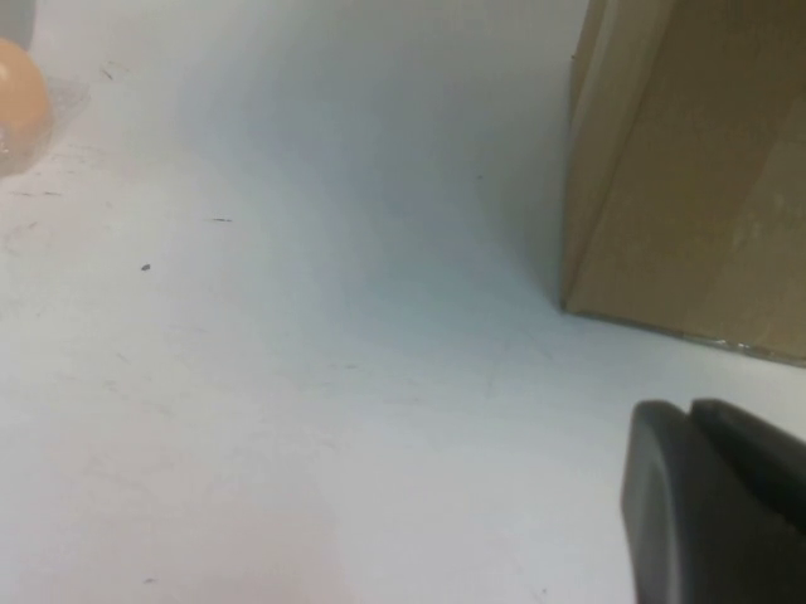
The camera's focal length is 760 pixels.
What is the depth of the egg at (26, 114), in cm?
35.0
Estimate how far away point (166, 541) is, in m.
0.232
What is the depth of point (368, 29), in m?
0.541
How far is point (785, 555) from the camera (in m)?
0.071
